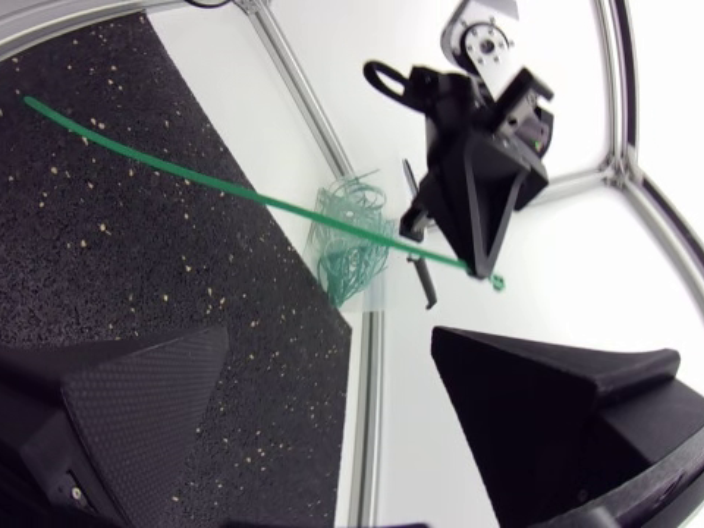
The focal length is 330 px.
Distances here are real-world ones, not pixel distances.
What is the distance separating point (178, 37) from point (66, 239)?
1.006ft

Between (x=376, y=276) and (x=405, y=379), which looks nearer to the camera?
(x=376, y=276)

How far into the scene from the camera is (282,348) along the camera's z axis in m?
0.382

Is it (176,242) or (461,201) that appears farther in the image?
(176,242)

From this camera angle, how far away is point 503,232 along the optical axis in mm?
171

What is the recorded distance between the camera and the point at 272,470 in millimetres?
296

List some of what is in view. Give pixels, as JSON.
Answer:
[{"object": "transparent bin", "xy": [355, 251]}, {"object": "tie", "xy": [213, 182]}]

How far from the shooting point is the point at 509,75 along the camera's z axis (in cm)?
21.9

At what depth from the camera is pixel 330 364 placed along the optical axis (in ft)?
1.612

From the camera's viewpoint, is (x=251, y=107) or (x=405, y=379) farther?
(x=405, y=379)

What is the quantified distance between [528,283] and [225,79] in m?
0.699

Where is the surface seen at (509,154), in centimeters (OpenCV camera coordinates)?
(9.6, -6.4, 17.7)

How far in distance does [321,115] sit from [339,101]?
0.055 metres

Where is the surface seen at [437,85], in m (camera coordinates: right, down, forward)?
(0.074, -0.149, 0.247)

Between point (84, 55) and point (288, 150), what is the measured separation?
404mm

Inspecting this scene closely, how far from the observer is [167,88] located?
0.270 meters

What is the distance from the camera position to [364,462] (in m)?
0.506

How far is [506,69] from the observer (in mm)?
217
